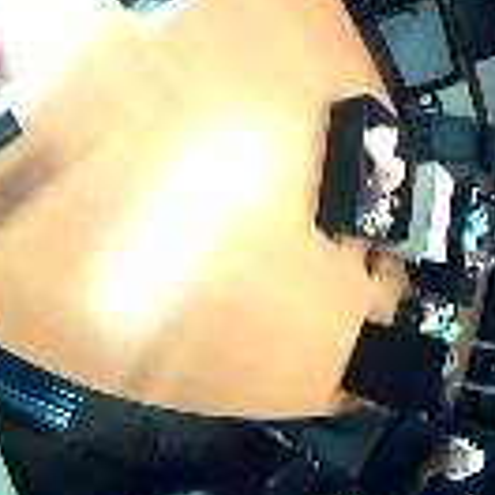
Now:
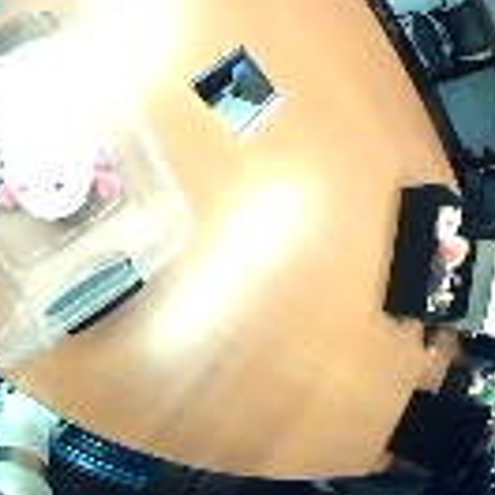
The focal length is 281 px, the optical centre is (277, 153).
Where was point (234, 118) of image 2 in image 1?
[142, 10]
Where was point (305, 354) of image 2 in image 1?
[228, 264]
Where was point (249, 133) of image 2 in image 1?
[156, 25]
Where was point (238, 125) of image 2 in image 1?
[145, 17]
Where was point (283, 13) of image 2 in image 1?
out of view
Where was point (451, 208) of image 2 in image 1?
[387, 127]
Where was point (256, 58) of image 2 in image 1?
out of view
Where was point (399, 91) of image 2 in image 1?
[332, 16]
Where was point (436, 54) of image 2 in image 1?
out of view
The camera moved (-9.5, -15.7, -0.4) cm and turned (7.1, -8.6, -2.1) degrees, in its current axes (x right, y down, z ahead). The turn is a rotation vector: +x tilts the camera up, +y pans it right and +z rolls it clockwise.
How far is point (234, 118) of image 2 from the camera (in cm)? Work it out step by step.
Match in image 1: (142, 10)
Lens distortion: too large to triangulate
Depth ≈ 56.1 cm
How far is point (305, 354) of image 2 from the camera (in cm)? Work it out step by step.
Match in image 1: (228, 264)
Lens distortion: too large to triangulate
Depth ≈ 56.3 cm
